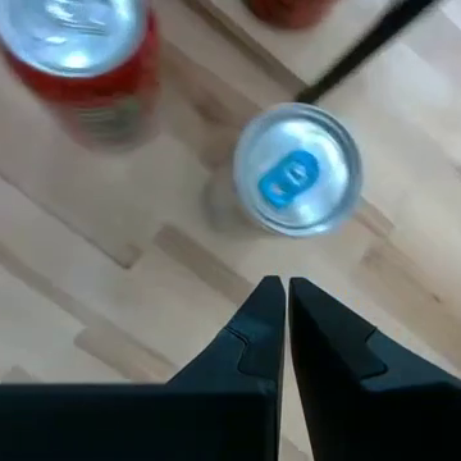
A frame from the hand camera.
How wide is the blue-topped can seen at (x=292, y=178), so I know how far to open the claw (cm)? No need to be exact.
5 cm
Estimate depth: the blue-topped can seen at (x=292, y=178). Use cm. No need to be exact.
16 cm
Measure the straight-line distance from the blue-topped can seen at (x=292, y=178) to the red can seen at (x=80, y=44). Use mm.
97 mm
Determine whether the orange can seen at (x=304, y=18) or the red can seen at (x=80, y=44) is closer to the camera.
The red can
